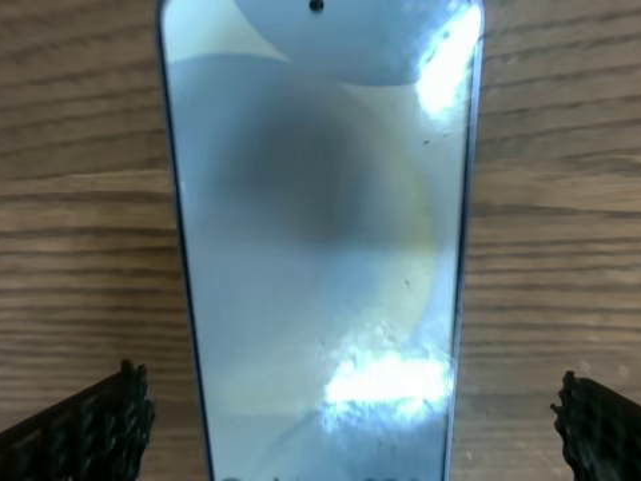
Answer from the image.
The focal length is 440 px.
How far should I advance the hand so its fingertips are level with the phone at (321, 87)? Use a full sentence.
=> In the pointing direction, the distance still to close between the jaws and the phone at (321, 87) is 3.7 cm.
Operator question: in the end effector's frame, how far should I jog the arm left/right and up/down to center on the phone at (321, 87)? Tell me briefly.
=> You'd move 0.8 cm left and 6.0 cm up.
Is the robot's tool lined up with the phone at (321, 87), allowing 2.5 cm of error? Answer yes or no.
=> No.
